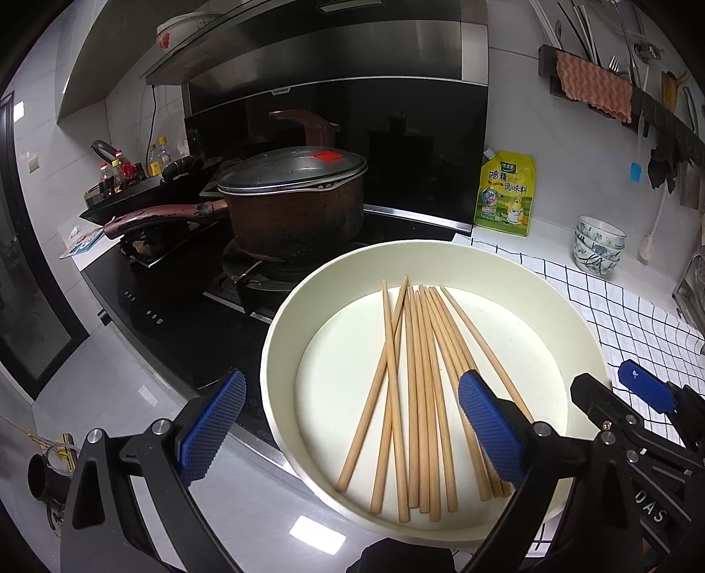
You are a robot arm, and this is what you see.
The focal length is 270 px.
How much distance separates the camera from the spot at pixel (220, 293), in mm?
Its depth is about 361 millimeters.
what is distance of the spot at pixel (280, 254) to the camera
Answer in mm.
I'd estimate 299 millimeters.
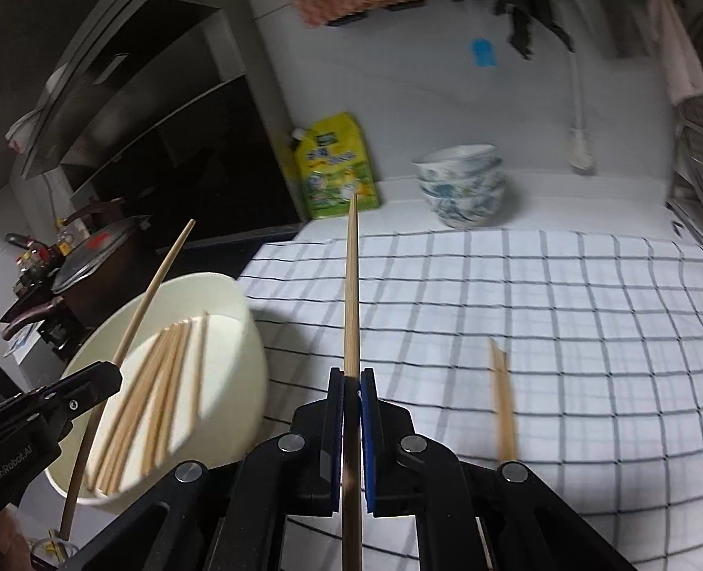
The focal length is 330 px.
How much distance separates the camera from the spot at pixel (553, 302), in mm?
Its depth is about 278 millimeters.
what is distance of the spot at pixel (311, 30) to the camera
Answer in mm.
I'd estimate 408 millimeters.
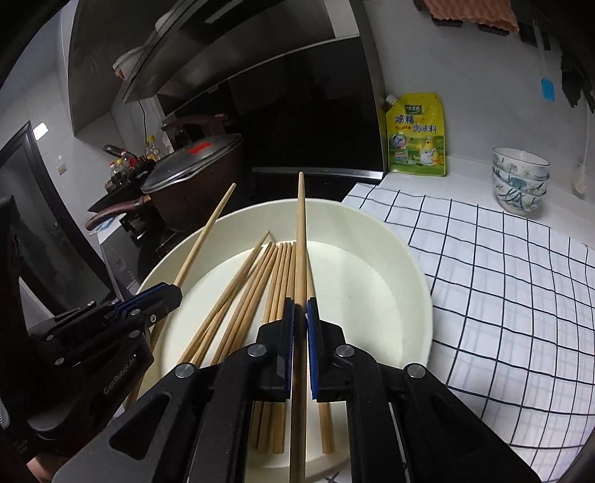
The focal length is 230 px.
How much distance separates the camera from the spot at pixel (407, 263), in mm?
Its depth is about 167 millimeters.
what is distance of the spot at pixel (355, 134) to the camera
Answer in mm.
I'd estimate 405 millimeters.
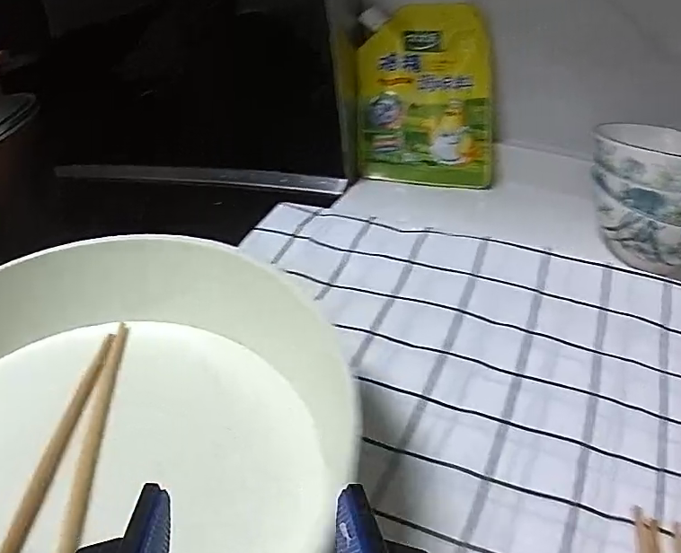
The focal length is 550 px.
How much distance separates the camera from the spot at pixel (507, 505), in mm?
Its depth is about 239 millimeters.
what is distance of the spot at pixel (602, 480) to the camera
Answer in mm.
I'd estimate 246 millimeters.
